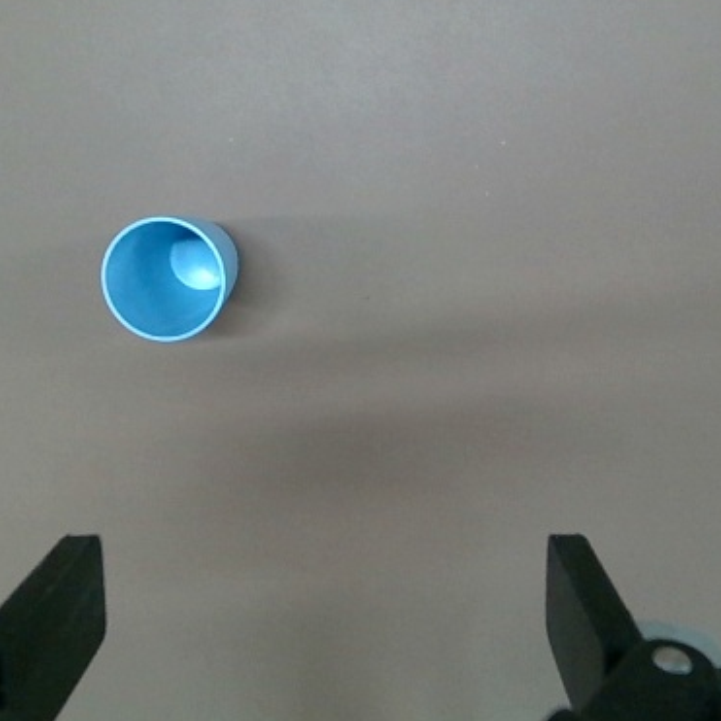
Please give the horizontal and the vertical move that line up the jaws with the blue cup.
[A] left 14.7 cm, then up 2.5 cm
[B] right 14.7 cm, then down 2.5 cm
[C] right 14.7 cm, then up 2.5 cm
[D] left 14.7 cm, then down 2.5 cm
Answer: A
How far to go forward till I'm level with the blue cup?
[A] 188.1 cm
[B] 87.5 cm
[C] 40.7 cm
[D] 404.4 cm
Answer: C
